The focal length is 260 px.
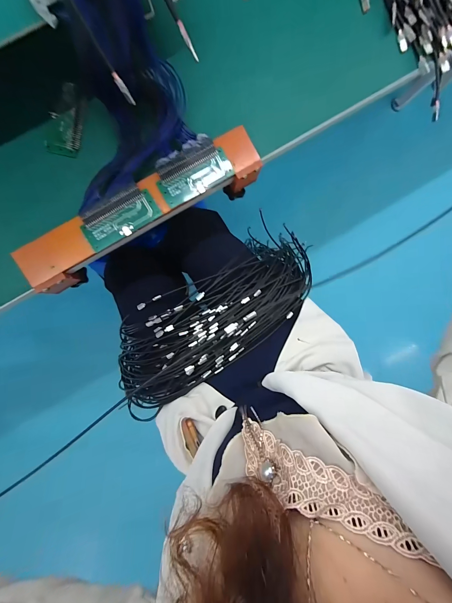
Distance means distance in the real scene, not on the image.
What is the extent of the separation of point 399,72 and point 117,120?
0.411m

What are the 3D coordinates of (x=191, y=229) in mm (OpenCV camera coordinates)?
(-68, -144, 519)

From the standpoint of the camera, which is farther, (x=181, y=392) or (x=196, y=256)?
(x=196, y=256)

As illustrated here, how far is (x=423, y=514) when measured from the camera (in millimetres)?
150

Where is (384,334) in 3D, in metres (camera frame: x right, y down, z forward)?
(0.357, 0.074, 0.582)

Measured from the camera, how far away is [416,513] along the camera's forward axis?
153 mm

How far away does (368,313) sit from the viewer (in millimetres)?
611

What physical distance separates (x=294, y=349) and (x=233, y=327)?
0.110 m

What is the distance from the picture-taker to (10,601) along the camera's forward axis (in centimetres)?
27.7

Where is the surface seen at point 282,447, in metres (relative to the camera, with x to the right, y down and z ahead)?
(0.047, 0.123, 0.217)

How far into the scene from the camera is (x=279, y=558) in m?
0.169

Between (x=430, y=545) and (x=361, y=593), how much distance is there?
50 mm

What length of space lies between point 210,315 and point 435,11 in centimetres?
51.7

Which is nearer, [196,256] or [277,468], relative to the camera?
[277,468]

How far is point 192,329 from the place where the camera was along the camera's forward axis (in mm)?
439

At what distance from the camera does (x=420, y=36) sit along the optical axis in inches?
14.00

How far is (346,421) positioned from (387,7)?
52.6 centimetres

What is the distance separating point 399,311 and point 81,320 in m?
1.476

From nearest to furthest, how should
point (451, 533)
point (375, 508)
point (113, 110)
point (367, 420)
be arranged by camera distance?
point (451, 533)
point (375, 508)
point (367, 420)
point (113, 110)

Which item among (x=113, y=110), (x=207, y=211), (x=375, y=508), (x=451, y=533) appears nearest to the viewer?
(x=451, y=533)

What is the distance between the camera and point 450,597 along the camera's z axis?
0.137 meters

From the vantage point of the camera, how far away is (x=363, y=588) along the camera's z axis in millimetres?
154

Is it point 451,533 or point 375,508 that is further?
point 375,508
